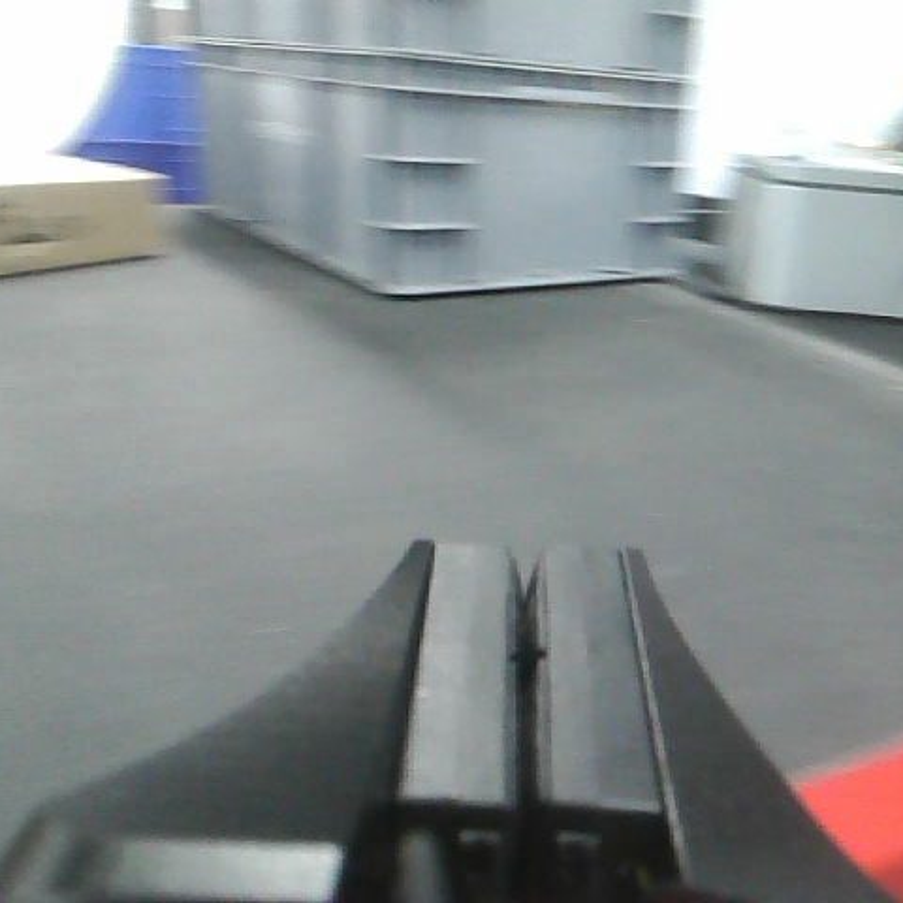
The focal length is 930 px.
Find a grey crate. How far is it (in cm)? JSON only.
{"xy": [420, 174], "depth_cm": 93.4}
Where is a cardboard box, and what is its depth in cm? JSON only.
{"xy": [2, 217], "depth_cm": 92.2}
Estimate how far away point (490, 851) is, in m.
0.066
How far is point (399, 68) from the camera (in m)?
0.890
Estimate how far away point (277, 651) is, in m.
0.374
